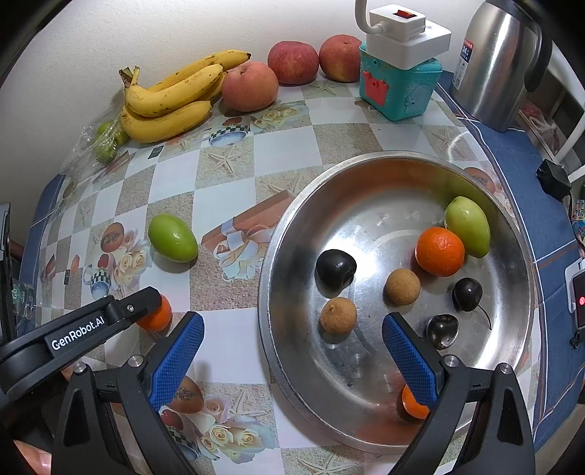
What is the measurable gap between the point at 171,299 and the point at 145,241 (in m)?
0.075

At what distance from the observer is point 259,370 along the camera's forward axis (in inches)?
5.99

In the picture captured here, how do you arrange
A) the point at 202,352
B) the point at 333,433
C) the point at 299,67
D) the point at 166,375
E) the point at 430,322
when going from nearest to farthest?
the point at 166,375, the point at 333,433, the point at 430,322, the point at 202,352, the point at 299,67

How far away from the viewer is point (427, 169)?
0.159m

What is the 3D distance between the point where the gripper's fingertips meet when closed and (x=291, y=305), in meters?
0.022

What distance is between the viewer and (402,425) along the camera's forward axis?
11.1 centimetres

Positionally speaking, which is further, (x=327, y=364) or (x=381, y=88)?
(x=381, y=88)

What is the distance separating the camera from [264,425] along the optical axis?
0.136m

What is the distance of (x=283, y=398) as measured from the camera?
143 mm

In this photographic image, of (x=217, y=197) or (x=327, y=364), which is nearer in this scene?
(x=327, y=364)

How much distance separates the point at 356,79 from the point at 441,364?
34.4 centimetres

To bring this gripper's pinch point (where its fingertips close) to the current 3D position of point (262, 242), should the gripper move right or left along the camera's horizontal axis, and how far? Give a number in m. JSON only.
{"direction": "left", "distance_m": 0.025}

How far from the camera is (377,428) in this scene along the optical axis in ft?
0.361

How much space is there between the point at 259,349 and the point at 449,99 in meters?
0.423

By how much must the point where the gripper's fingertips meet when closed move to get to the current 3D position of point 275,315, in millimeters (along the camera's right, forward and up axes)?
(-11, 9, -4)

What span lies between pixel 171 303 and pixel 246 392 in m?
0.102

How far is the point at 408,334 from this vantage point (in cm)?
8.6

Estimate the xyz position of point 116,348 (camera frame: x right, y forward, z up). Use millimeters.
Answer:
(-189, 170, -105)

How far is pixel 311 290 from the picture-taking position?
16.4cm

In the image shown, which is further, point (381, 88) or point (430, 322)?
point (381, 88)

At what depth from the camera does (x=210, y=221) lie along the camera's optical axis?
0.198 meters

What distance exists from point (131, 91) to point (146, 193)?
0.580 ft

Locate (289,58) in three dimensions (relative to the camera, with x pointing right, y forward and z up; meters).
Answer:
(-0.003, 0.213, 0.253)

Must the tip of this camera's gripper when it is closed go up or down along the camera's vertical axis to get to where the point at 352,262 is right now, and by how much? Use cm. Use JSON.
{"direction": "up", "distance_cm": 2.9}

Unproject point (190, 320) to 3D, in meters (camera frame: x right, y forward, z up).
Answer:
(-0.049, 0.098, -0.033)

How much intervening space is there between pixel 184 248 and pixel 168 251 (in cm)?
1.5

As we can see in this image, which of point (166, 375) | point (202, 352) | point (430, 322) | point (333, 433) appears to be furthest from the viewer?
point (202, 352)
